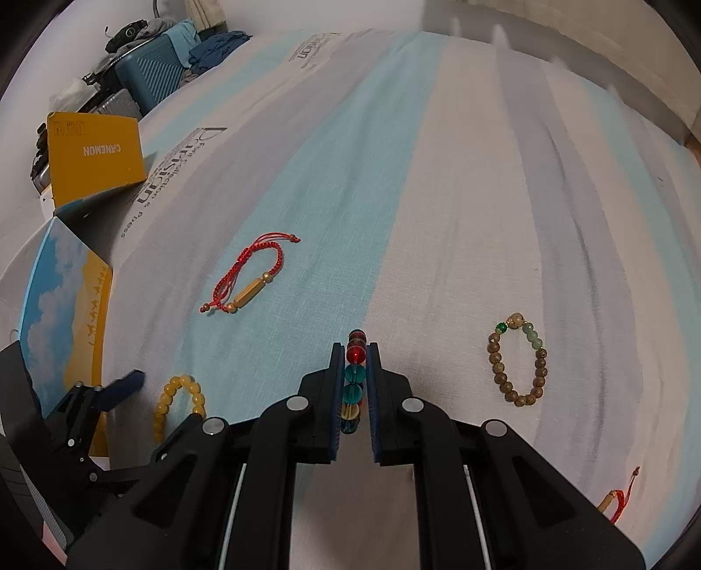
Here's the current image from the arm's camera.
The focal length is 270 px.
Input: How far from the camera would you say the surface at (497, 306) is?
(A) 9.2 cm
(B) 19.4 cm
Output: (B)
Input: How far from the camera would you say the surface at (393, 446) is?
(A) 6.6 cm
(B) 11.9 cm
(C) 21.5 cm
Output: (A)
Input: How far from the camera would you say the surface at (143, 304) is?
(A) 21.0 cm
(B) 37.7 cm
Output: (A)
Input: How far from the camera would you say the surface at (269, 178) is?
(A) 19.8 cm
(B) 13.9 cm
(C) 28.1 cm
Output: (C)
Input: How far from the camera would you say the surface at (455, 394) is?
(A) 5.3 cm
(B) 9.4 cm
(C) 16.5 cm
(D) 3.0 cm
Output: (C)
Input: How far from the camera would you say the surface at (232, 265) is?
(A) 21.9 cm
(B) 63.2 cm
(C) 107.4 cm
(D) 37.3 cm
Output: (A)
